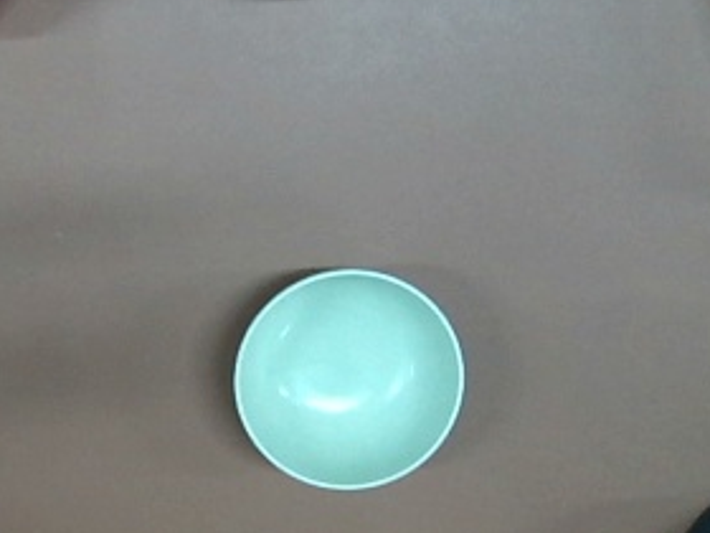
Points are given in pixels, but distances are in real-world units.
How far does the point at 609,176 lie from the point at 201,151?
251 mm

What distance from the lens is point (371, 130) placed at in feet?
1.993

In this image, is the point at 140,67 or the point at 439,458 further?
the point at 439,458

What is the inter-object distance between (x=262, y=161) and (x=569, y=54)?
19.5 centimetres

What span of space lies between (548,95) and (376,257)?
0.143 m

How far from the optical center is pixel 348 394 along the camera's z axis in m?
0.628

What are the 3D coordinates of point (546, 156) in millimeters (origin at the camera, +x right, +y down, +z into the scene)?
(114, -68, 624)

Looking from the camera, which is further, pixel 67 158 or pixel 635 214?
pixel 635 214

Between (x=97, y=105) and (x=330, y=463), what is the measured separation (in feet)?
0.860

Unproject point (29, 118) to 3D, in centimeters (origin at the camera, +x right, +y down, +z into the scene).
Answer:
(-19.9, -9.1, 57.8)

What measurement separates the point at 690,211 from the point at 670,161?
0.035m

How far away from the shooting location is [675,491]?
67.9 cm

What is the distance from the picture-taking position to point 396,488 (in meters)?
0.656

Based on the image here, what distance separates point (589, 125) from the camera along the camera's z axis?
62.4 cm

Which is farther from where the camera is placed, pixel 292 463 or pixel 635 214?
pixel 635 214

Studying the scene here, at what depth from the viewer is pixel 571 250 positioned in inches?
25.11

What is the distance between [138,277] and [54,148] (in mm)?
96

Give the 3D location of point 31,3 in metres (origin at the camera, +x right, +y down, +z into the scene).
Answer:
(-0.194, -0.158, 0.565)

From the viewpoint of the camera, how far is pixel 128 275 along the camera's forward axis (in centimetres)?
60.5

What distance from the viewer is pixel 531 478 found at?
2.183 ft

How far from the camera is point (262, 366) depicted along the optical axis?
604 millimetres
